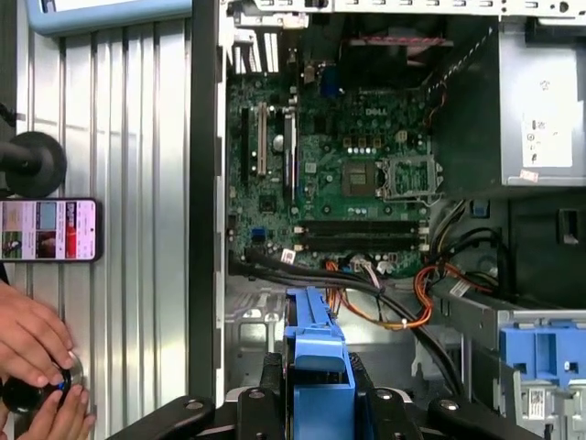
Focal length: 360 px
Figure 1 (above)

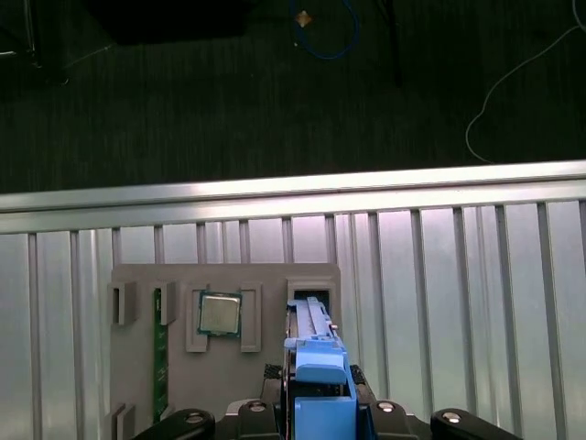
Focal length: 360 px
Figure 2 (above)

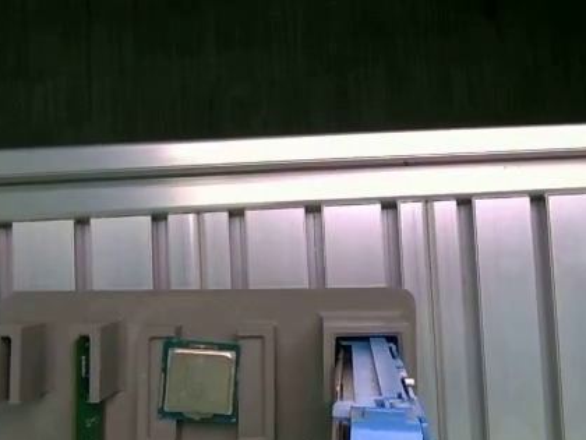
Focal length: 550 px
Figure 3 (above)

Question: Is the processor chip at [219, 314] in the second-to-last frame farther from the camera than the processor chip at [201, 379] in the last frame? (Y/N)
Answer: Y

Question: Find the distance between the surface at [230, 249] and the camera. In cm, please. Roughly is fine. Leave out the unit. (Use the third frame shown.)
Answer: 29

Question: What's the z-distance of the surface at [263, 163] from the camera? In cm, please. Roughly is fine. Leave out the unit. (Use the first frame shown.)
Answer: 43

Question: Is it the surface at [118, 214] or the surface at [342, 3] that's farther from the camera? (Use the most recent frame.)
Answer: surface at [342, 3]

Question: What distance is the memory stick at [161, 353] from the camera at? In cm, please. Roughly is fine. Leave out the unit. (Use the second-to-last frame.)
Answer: 31

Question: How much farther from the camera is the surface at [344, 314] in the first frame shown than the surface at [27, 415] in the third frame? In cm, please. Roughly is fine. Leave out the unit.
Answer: 17

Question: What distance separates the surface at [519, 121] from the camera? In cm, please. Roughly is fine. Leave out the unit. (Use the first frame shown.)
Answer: 30

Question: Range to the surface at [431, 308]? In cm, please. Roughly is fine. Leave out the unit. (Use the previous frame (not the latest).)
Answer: 33

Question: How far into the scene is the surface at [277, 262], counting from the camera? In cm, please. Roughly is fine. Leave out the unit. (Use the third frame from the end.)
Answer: 37

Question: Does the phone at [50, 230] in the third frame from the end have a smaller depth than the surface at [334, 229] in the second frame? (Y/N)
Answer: N

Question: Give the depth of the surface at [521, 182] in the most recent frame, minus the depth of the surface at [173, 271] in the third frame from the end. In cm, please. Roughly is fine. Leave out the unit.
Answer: -17

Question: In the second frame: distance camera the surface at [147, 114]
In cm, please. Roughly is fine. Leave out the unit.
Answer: 116

